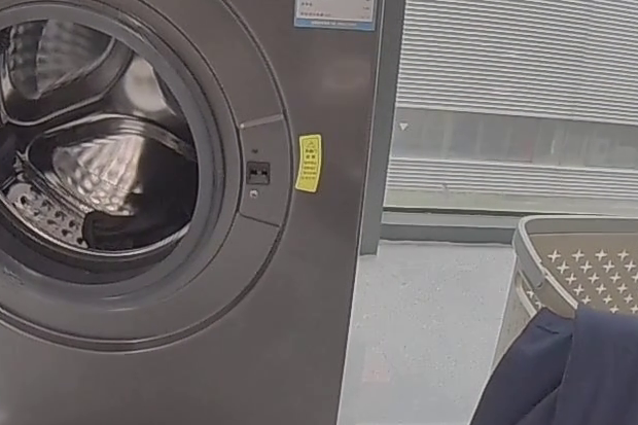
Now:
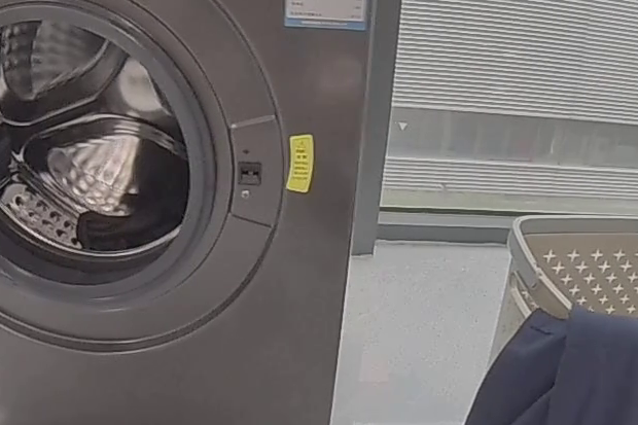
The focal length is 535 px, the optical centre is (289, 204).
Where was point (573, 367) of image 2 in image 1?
[579, 366]
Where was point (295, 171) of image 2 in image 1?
[304, 170]
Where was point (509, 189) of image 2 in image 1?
[508, 189]
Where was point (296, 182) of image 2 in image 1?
[305, 182]
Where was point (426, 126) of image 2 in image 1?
[427, 126]
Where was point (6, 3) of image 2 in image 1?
[13, 3]
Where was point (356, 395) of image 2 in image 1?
[360, 395]
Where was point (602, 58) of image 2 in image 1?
[603, 58]
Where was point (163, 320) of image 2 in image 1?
[169, 320]
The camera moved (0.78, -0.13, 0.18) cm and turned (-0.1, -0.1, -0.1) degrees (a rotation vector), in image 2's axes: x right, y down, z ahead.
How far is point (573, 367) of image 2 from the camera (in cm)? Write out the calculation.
In image 1: (579, 366)
Lens distortion: too large to triangulate
Estimated depth ≈ 47.3 cm
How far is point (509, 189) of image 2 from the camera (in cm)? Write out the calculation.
In image 1: (508, 189)
Lens distortion: too large to triangulate
Estimated depth ≈ 135.5 cm
